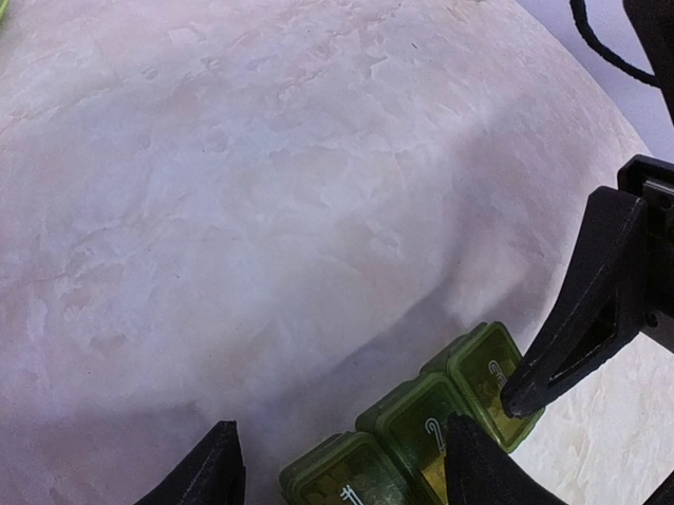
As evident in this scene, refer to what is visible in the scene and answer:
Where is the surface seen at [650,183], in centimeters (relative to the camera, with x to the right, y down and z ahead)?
(11.1, -2.5, 9.8)

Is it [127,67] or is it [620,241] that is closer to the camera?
[620,241]

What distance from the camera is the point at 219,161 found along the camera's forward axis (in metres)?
0.133

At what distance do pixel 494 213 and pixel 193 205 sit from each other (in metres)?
0.136

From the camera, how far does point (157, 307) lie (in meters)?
0.107

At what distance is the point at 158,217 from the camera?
11.8 centimetres

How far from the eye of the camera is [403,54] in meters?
0.200

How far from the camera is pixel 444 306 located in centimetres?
14.1

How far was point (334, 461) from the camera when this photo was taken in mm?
85

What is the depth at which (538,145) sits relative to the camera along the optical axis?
211mm

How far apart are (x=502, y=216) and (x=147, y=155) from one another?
0.528 ft

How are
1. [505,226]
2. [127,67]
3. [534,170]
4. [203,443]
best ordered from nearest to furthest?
1. [203,443]
2. [127,67]
3. [505,226]
4. [534,170]

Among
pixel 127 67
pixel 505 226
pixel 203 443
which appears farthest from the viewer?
pixel 505 226

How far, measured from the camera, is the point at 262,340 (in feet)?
0.375

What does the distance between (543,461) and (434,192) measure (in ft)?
0.431

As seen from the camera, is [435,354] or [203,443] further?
[435,354]

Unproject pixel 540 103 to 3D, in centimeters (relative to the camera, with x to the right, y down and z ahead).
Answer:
(15.4, -11.3, 23.9)

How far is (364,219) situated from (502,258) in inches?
2.74

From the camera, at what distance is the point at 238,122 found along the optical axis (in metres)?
0.143

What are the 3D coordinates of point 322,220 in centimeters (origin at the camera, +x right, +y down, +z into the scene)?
(-0.5, -1.2, 13.8)

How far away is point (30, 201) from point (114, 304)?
5.4cm

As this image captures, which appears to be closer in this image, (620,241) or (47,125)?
(620,241)

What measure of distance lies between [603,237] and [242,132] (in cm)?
13.5
